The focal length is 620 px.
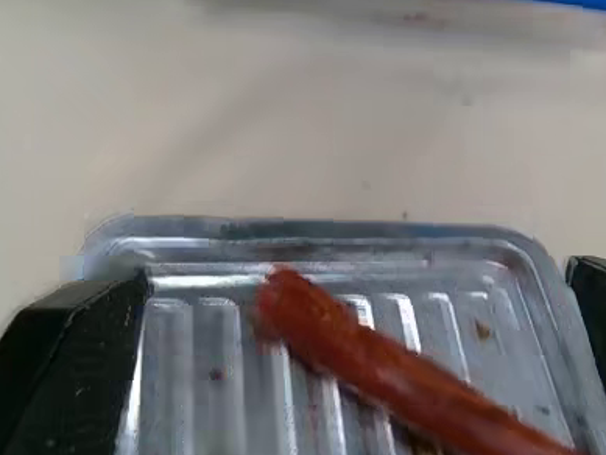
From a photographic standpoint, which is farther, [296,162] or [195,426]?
[296,162]

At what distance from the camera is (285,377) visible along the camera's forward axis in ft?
0.515

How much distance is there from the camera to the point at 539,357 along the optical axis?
0.564 feet

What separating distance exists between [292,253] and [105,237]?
0.051 meters

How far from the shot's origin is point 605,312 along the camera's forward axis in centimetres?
9.0

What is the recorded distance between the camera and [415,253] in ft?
0.592

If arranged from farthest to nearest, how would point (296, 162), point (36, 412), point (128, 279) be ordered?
point (296, 162) > point (128, 279) > point (36, 412)

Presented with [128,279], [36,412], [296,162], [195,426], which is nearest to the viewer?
[36,412]

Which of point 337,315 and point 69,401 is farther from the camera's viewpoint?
point 337,315

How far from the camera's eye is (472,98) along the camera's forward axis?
0.237 meters

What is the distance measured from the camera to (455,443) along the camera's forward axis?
146 mm

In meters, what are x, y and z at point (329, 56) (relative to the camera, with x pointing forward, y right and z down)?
(0.232, 0.010, -0.064)

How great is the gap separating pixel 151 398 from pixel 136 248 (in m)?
0.040

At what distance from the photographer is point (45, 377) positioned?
0.215 feet

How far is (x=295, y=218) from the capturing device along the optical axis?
19.0cm

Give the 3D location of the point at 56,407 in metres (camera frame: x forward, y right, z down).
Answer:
(0.067, -0.026, 0.019)

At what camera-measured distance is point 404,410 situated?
15.0 centimetres

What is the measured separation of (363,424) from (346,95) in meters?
0.120

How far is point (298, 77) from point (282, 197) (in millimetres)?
54

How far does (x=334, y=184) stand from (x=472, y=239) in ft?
0.156

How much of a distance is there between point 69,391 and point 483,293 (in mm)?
135

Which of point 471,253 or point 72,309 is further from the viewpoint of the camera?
point 471,253

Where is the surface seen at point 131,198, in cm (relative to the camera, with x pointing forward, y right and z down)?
(17.8, -4.9, -0.8)
